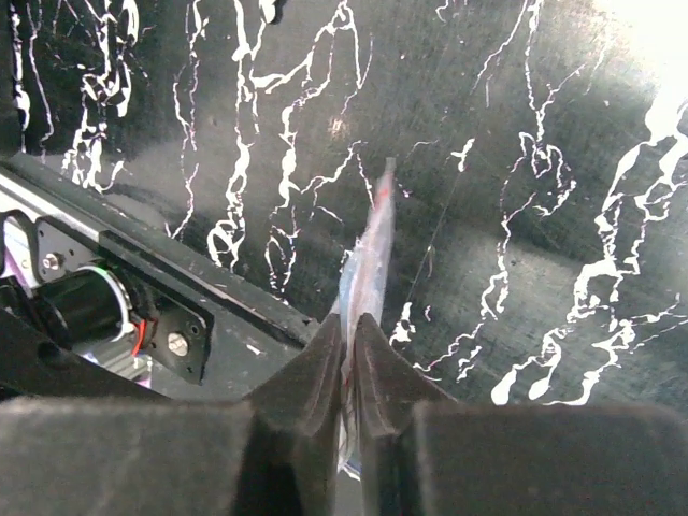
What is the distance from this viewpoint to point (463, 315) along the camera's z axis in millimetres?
247

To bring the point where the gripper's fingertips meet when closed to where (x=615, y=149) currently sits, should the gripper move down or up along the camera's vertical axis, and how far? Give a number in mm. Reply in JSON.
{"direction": "up", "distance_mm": 66}

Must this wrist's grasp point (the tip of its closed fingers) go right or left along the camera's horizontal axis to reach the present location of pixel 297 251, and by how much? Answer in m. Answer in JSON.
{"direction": "left", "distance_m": 0.030}

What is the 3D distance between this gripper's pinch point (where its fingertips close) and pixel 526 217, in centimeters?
11.4

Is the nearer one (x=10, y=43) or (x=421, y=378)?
(x=421, y=378)

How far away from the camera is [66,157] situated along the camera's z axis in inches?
14.51

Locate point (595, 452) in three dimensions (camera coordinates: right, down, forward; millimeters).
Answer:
(17, 13, 31)

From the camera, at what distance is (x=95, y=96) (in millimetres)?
329

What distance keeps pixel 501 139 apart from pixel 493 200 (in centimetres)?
2.9

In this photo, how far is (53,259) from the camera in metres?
0.414

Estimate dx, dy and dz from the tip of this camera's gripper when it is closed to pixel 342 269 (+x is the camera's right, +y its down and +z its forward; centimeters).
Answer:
(-0.2, -1.4, 12.7)

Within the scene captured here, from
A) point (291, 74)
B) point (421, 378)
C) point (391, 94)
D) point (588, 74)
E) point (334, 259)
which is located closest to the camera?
point (421, 378)

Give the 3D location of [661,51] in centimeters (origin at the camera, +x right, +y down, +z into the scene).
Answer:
(12.1, -7.9, 17.3)

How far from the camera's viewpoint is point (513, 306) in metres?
0.233

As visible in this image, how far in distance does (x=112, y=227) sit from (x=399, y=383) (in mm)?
347

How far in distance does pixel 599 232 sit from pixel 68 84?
0.360 metres

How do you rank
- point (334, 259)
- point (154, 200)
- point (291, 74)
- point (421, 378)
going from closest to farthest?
point (421, 378) < point (291, 74) < point (334, 259) < point (154, 200)

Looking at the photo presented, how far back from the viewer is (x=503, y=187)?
217 mm

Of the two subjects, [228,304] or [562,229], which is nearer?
[562,229]

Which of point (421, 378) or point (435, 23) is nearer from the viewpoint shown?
point (421, 378)

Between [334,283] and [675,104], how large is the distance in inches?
7.31

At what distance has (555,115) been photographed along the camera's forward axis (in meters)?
0.197

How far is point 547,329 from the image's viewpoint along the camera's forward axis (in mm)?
228

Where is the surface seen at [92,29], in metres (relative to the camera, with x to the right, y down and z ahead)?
(-0.166, -0.151, 0.310)

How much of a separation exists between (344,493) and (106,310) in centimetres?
22.3

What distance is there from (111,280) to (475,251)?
0.280 metres

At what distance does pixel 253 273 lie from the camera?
311mm
